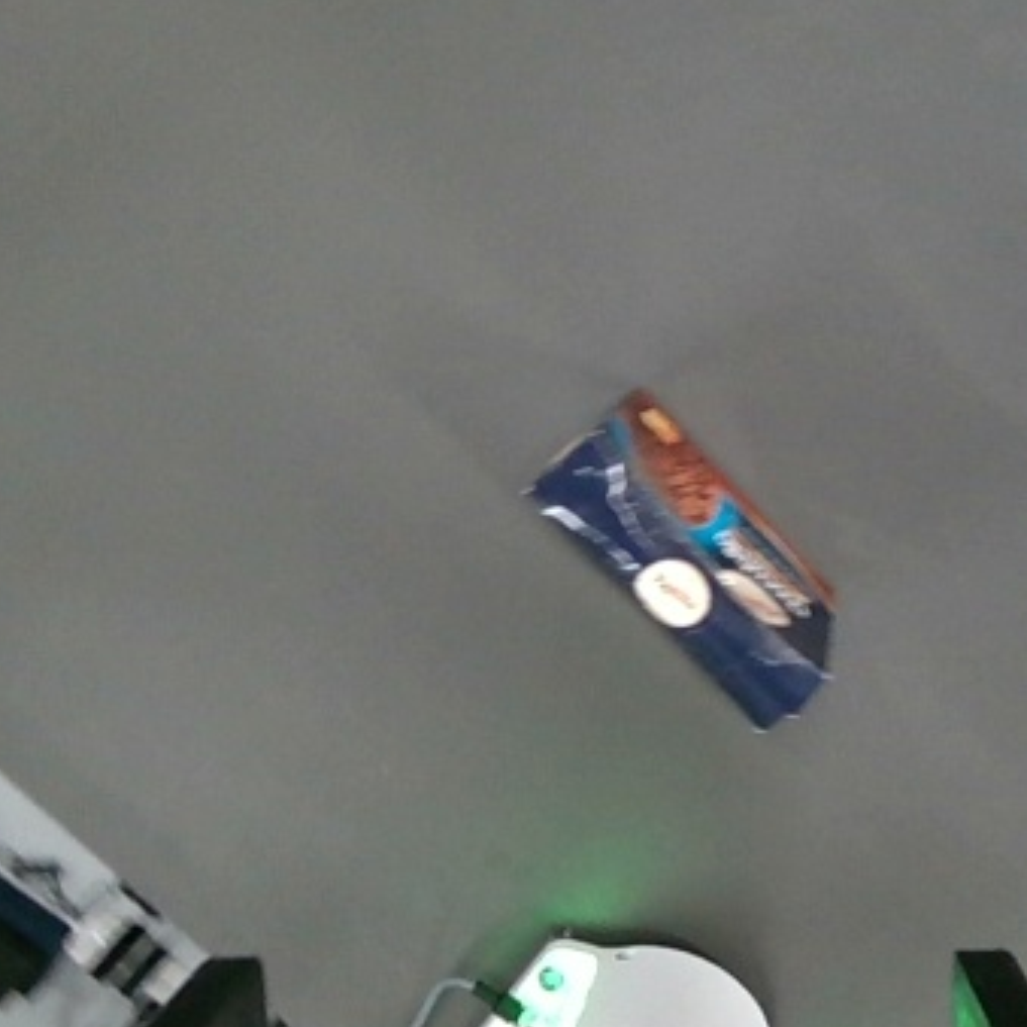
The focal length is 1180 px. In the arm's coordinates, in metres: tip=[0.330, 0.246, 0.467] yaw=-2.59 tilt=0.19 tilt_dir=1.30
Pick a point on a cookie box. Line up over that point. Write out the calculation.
Cookie box: at (686, 555)
Going straight down, the gripper lands at: (776, 434)
Error right in the picture ≈ -0.028 m
Error up in the picture ≈ -0.027 m
Picture right, in the arm's axes = (cos(yaw), sin(yaw)) = (cos(-2.59), sin(-2.59)) = (-0.852, -0.524)
Picture up, in the arm's axes = (-sin(yaw), cos(yaw)) = (0.524, -0.852)
Move = error right × picture right + error up × picture up = -0.028 × (-0.852, -0.524) + (-0.027) × (0.524, -0.852) = (0.010, 0.038) m
Target = tip + move = (0.330, 0.246) + (0.010, 0.038) = (0.340, 0.284) m
Length of the move = √(0.010² + 0.038²) = 0.039 m
Lined up already (within 0.02 m)? 0.039 ≥ 0.02, so no
